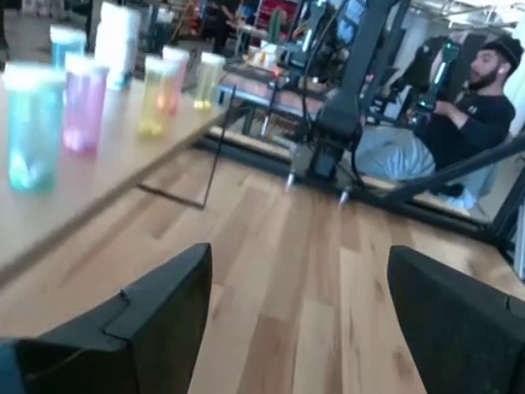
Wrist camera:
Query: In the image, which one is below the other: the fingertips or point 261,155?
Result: the fingertips
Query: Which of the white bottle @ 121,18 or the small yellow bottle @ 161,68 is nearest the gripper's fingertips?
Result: the small yellow bottle
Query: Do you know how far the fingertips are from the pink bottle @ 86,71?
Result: 8.2 in
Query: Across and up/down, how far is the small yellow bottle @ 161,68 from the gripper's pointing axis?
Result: left by 3.9 in, up by 1.8 in
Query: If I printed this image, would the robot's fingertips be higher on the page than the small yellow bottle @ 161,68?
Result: no
